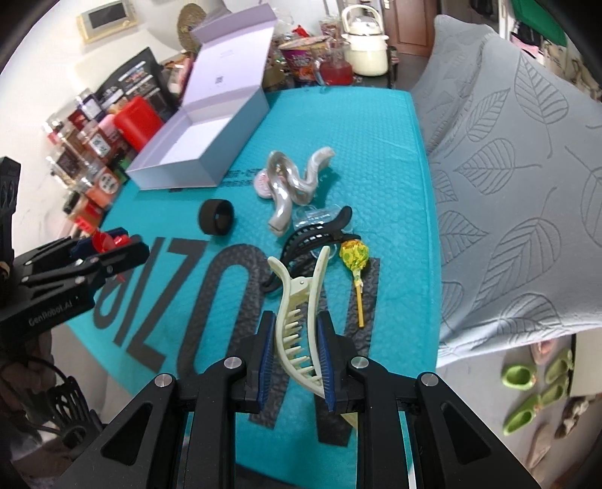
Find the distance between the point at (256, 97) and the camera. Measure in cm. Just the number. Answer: 35
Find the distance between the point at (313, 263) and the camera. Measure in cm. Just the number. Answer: 22
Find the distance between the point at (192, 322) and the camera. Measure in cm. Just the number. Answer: 23
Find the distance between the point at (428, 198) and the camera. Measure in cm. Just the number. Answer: 22
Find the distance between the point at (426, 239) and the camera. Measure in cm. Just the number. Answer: 20
